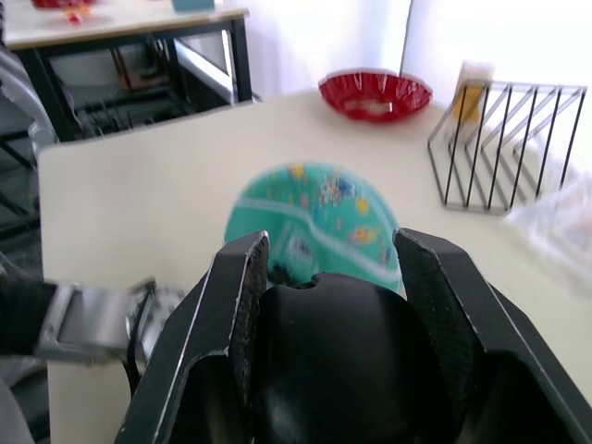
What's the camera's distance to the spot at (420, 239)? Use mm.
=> Approx. 80 millimetres
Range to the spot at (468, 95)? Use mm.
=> Approx. 628 millimetres
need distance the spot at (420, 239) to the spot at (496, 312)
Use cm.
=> Approx. 2.4 centimetres
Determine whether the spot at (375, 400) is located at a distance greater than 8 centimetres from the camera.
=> No
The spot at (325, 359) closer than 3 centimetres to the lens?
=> No
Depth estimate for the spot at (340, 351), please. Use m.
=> Approx. 0.067 metres
